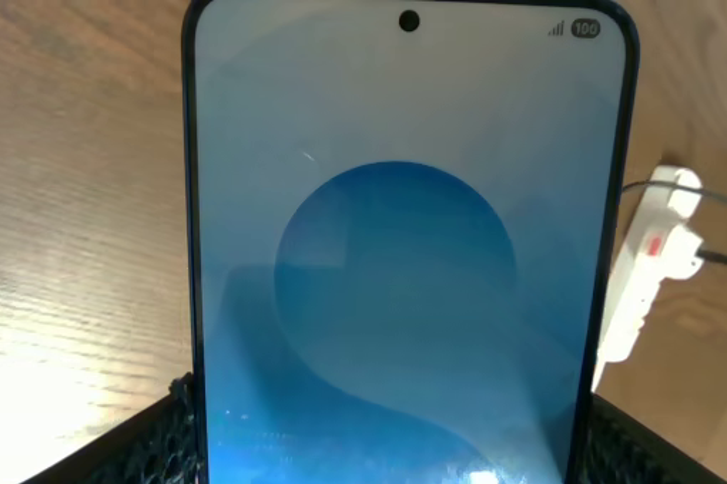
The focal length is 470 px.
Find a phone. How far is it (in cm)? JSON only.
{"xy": [408, 125], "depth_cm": 7.5}
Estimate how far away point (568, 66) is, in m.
0.07
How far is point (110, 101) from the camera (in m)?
0.23
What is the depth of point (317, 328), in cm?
8.5
